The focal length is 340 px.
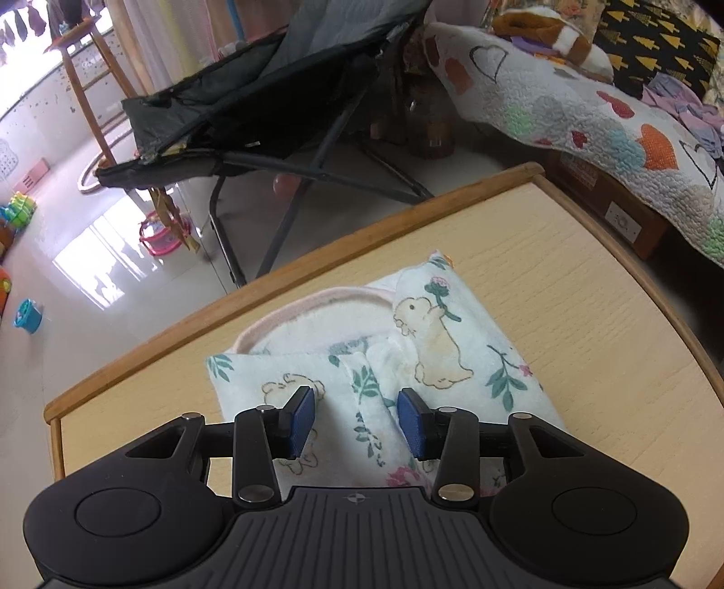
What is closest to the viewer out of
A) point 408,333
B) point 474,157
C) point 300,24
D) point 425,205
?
point 408,333

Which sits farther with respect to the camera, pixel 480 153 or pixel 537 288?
pixel 480 153

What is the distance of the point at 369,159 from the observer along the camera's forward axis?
3.470ft

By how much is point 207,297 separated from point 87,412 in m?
0.690

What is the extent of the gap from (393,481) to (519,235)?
0.195m

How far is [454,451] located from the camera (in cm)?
8.1

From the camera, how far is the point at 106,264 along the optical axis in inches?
41.32

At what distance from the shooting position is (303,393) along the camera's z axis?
14.3 cm

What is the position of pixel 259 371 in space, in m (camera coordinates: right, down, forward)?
(-0.054, 0.031, 0.181)

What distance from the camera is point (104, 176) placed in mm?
384

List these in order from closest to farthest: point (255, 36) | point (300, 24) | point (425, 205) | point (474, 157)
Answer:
point (425, 205) → point (300, 24) → point (474, 157) → point (255, 36)

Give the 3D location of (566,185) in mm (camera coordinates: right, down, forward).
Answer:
(655, -408, 866)

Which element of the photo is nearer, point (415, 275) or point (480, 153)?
point (415, 275)

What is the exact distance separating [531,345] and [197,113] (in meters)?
0.925

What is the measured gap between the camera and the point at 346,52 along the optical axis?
44.9cm

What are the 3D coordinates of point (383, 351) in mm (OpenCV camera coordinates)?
(13, 19, 178)

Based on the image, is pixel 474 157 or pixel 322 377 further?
pixel 474 157

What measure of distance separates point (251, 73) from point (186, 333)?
85.6 centimetres

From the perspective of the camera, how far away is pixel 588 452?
65mm

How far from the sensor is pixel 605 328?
186mm

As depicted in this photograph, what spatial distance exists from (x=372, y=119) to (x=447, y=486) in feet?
4.029

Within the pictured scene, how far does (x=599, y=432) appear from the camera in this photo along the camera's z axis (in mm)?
154

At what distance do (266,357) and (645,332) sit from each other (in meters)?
0.257
